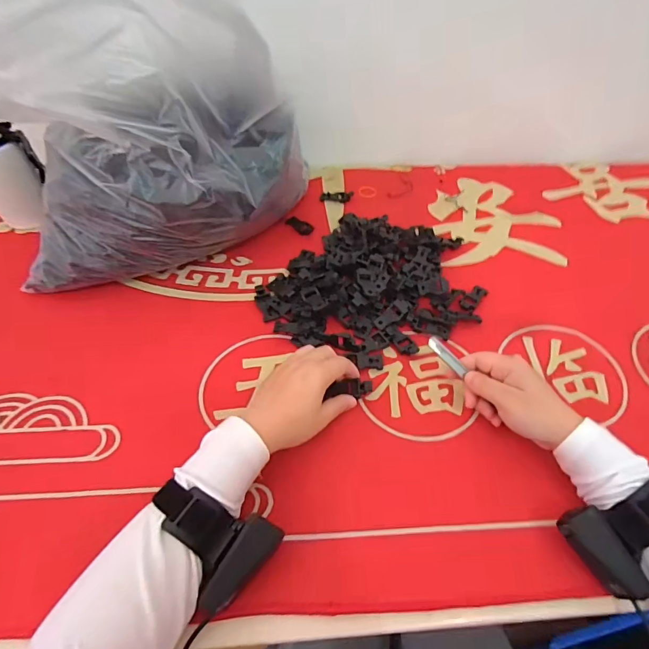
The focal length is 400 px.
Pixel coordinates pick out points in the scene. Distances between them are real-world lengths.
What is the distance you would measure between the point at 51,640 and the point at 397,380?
13.39 inches

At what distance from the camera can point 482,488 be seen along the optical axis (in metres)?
0.359

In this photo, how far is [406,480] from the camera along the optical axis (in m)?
0.383

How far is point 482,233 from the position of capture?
0.618 m

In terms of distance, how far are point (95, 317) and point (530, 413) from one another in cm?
48.8

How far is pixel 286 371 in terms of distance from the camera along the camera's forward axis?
38.6 cm

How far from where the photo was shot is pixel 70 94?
38.3 cm

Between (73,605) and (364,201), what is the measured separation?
0.606 m

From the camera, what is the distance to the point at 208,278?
1.872 feet

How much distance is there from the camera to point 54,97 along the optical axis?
1.240 ft

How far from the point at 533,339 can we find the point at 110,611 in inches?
18.74

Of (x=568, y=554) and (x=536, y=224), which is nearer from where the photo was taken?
(x=568, y=554)

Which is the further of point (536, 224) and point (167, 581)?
point (536, 224)

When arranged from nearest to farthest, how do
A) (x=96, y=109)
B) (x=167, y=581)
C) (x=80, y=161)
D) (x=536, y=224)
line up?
(x=167, y=581), (x=96, y=109), (x=80, y=161), (x=536, y=224)

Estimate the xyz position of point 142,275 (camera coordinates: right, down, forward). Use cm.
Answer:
(-24.1, -6.5, 57.0)

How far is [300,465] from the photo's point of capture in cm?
38.8

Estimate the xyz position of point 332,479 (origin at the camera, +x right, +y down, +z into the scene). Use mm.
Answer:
(10, 149, 387)

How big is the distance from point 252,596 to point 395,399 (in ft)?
0.724

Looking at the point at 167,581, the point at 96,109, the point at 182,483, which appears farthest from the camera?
the point at 96,109

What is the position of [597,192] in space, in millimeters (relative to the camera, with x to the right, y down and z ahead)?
(488, -235, 684)

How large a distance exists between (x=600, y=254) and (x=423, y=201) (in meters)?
0.285

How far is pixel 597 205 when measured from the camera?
26.12 inches

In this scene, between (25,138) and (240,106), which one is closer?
(240,106)
